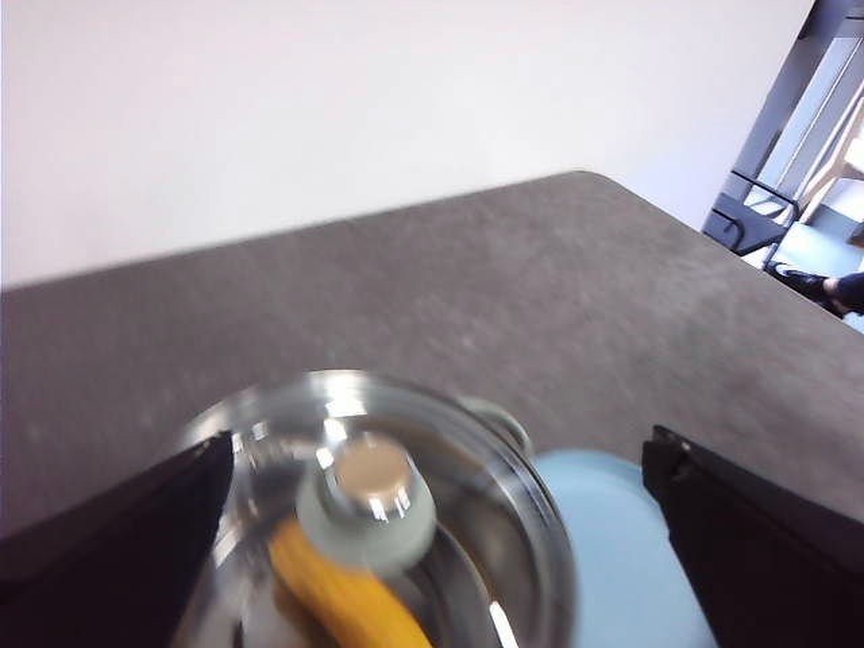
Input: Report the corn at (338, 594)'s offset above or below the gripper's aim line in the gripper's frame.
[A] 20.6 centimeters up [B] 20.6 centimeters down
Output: B
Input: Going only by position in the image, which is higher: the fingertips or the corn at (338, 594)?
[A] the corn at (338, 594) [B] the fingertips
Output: B
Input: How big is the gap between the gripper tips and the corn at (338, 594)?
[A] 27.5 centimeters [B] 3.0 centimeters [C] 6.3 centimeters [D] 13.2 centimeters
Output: A
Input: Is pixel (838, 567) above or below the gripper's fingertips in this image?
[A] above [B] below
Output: B
